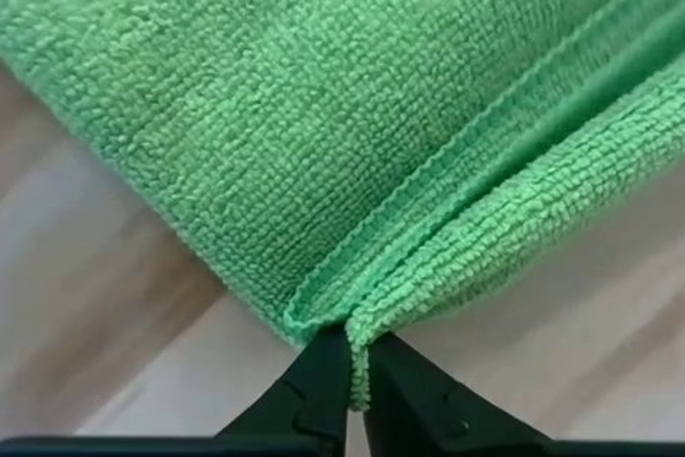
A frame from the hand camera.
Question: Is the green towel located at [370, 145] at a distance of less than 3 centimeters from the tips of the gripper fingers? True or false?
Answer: false

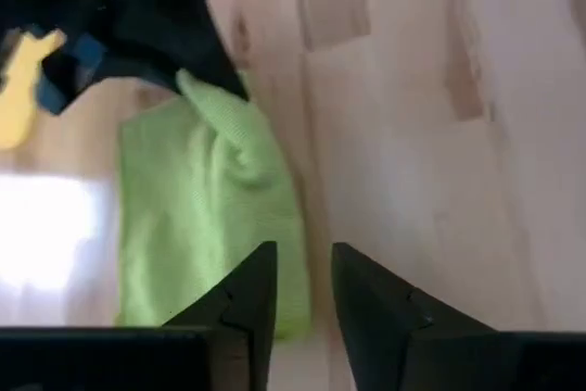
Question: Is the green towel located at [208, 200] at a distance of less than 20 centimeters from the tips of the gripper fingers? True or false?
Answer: true

